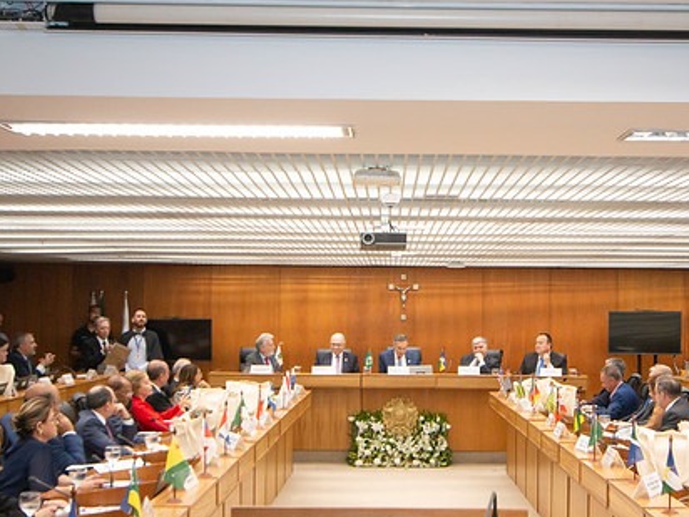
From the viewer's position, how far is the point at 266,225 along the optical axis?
9967 mm

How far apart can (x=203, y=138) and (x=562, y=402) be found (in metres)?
4.49

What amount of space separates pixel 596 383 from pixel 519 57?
41.7 ft

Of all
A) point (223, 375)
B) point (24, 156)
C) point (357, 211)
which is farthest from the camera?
point (223, 375)

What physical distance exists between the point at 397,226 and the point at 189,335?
6.47 metres

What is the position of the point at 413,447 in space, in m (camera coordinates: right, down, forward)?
(0.84, 2.28, 11.55)

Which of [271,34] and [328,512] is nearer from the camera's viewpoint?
[328,512]

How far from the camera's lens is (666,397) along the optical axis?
745 centimetres

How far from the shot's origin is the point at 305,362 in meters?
16.2

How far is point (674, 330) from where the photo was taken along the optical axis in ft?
49.3

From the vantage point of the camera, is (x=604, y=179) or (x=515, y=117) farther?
(x=604, y=179)

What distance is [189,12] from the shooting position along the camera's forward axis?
3.72m

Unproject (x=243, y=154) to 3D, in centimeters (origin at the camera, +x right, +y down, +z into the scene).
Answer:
(-61, -63, 604)

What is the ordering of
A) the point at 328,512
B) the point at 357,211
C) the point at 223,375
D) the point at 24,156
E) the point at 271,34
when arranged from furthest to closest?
the point at 223,375 → the point at 357,211 → the point at 24,156 → the point at 271,34 → the point at 328,512

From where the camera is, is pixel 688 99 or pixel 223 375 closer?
pixel 688 99

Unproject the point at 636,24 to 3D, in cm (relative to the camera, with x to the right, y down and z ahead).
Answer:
(111, -89, 366)

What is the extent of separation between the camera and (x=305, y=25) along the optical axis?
3.76 meters

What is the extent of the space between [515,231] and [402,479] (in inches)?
118

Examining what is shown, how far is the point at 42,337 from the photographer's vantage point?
16712 mm

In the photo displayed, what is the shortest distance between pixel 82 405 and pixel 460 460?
588cm

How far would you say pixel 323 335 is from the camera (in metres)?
16.1

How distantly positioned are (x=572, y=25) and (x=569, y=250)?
29.8 feet

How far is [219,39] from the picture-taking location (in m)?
3.97
